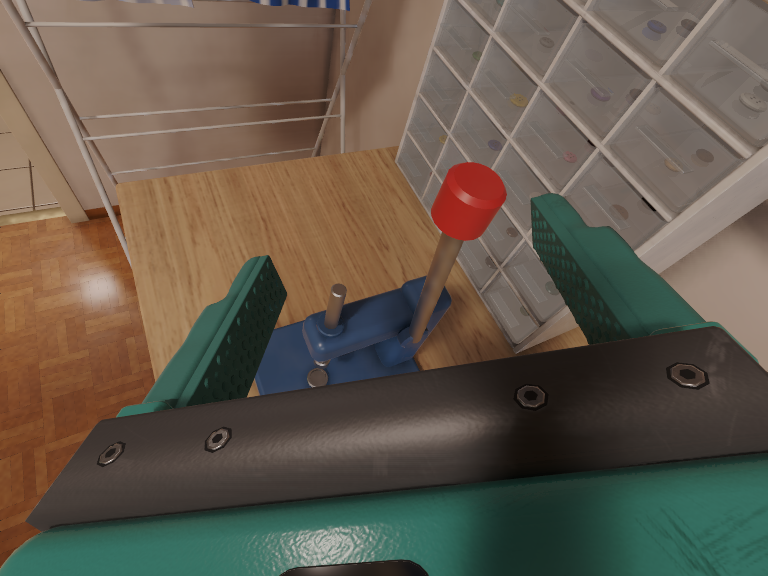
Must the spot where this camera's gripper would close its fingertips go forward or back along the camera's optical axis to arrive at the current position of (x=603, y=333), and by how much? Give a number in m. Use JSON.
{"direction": "back", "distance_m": 0.061}

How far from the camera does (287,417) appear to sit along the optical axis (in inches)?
2.59

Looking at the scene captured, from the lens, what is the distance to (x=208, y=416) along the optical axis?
0.071m

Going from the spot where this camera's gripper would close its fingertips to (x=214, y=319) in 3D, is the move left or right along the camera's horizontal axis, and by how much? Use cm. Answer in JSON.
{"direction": "left", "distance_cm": 5.8}

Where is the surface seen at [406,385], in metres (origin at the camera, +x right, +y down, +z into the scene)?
(0.004, 0.016, 0.065)

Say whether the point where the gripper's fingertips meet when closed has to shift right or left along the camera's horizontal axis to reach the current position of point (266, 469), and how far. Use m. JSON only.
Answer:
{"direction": "left", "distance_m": 0.023}

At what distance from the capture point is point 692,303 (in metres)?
0.510

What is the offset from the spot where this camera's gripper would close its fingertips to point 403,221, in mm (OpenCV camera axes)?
(27, -95, 499)

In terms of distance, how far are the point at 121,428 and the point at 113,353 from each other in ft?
4.434

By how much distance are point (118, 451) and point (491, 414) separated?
0.064m

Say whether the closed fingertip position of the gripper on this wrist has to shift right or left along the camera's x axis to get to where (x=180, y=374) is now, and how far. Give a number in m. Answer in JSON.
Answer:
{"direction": "left", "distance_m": 0.059}

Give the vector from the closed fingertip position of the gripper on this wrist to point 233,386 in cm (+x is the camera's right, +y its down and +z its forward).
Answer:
(-4.9, 4.3, -3.7)

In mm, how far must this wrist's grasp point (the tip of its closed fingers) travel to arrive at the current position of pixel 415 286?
226

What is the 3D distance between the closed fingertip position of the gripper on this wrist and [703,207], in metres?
0.300

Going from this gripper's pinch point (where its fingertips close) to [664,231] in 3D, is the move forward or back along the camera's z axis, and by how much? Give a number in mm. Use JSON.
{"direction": "forward", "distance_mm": 191}

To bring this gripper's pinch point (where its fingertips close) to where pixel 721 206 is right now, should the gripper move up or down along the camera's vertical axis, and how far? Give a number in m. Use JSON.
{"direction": "up", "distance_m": 0.055}

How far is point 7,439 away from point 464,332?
1.216 m

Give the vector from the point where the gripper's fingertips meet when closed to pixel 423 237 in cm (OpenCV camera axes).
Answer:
(5.9, -6.7, 49.0)

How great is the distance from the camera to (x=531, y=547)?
0.042 m

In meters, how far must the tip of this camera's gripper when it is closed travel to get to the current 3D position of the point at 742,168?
0.295
